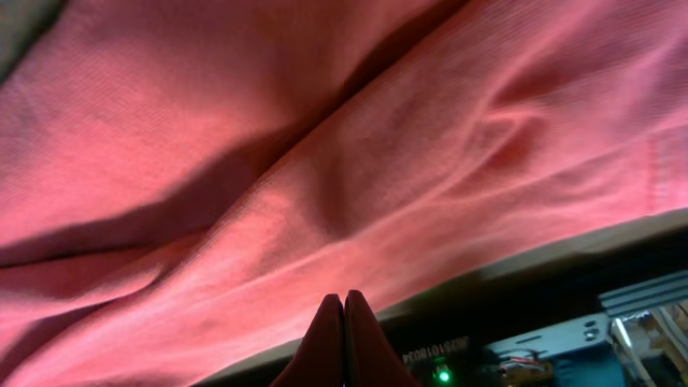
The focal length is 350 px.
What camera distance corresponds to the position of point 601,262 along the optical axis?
0.683ft

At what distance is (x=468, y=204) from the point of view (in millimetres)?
134

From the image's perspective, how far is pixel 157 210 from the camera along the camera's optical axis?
11.5cm

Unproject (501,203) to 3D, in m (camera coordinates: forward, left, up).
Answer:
(0.136, -0.063, -0.005)

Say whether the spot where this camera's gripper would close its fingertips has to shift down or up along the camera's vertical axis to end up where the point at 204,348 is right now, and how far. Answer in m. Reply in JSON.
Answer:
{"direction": "down", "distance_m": 0.056}

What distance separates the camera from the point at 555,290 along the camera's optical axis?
0.698ft

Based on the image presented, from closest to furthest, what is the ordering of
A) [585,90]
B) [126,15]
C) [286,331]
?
[126,15]
[585,90]
[286,331]

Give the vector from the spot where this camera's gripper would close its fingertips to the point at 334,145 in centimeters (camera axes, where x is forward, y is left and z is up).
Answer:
(0.3, 0.1, 4.8)

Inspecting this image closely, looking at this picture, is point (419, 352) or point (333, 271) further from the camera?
point (419, 352)

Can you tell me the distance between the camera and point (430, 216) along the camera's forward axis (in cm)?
13.7

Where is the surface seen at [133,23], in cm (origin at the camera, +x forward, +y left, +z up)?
(7.3, 4.4, 3.6)

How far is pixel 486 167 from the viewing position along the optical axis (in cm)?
11.4

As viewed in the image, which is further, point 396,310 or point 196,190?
point 396,310

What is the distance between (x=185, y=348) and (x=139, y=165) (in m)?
0.143

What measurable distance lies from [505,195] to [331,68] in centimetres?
8.5

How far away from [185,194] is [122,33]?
51 mm

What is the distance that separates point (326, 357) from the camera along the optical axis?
0.061 metres

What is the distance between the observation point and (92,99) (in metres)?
0.082

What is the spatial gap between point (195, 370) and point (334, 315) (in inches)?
7.74

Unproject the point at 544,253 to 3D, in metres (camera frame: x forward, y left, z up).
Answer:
(0.193, -0.114, -0.034)

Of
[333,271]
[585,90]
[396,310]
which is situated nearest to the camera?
[585,90]

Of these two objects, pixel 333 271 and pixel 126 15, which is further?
pixel 333 271

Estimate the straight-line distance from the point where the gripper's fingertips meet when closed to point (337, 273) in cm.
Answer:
6.2

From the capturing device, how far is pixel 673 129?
107 mm

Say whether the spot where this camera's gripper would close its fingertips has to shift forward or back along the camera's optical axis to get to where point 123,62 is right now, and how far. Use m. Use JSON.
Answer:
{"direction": "back", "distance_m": 0.018}

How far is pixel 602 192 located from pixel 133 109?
0.157 metres

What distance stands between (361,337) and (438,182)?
2.17 inches
